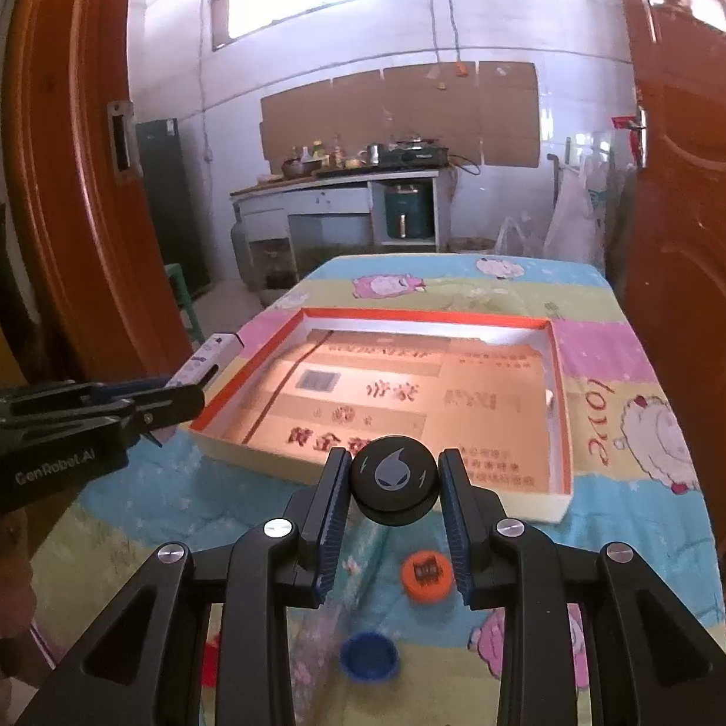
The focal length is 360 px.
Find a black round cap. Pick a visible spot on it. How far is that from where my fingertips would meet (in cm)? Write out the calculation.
Where the fingertips would meet: at (400, 464), depth ≈ 12.9 cm
Black round cap: at (392, 480), depth ≈ 11.2 cm
Forward = object depth - fingertip depth = 11.2 - 12.9 = -1.7 cm
Right of the fingertips ≈ -0.3 cm
Down from the fingertips ≈ 0.0 cm
Total distance = √(forward² + right² + down²) = √((-1.7)² + (-0.3)² + 0.0²) = 1.7 cm
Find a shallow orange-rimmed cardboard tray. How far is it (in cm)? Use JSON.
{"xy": [314, 382], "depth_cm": 35.7}
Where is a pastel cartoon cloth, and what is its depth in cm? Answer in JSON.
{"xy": [638, 494], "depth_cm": 21.4}
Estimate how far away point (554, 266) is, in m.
0.61
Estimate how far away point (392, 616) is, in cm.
17.1
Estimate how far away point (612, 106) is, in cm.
139.6
